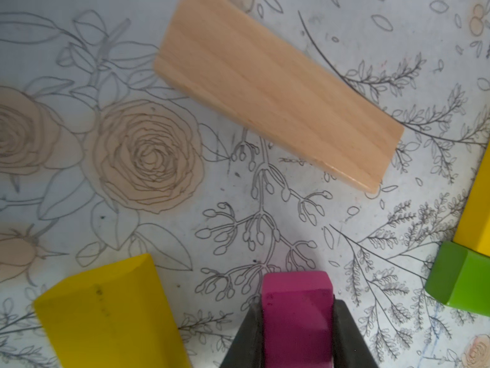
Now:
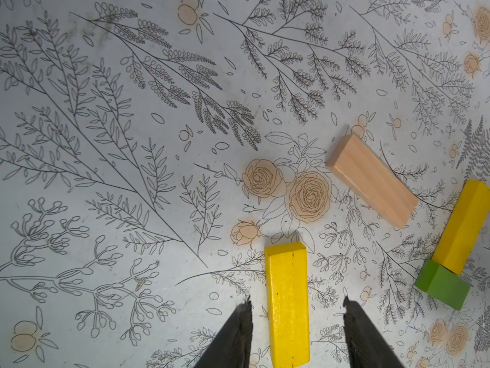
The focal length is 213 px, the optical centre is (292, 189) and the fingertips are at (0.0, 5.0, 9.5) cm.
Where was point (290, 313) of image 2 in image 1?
out of view
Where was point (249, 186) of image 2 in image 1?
out of view
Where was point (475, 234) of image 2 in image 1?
out of view
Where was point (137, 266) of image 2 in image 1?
out of view
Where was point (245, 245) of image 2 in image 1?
[13, 280]
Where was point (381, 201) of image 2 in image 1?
[310, 140]
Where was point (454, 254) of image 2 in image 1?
out of view
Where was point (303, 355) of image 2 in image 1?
out of view
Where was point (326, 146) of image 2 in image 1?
[159, 37]
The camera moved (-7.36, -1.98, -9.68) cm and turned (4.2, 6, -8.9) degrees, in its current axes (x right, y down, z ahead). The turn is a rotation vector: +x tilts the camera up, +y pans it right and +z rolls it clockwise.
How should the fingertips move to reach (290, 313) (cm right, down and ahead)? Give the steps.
Same point in image 1: out of view, so can't triangulate
Estimated depth ~ 16.2 cm
Right of the camera ~ -0.2 cm
Down from the camera ~ 8.8 cm
Offset = (right, down, depth) - fingertips = (-0.2, 8.8, 16.2) - (0.0, 5.0, 9.5) = (-0.2, 3.8, 6.7) cm
Between the fingers? no
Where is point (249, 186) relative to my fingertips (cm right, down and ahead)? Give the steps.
Same point in image 1: out of view, so can't triangulate
Estimated depth ~ 15.4 cm
Right of the camera = (x - centre x) * depth / focal length = (249 - 292) * 15.4 / 213 = -3.1 cm
Down from the camera = (y - centre y) * depth / focal length = (186 - 189) * 15.4 / 213 = -0.2 cm
Offset = (right, down, depth) - fingertips = (-3.1, -0.2, 15.4) - (0.0, 5.0, 9.5) = (-3.1, -5.2, 5.9) cm
Between the fingers? no
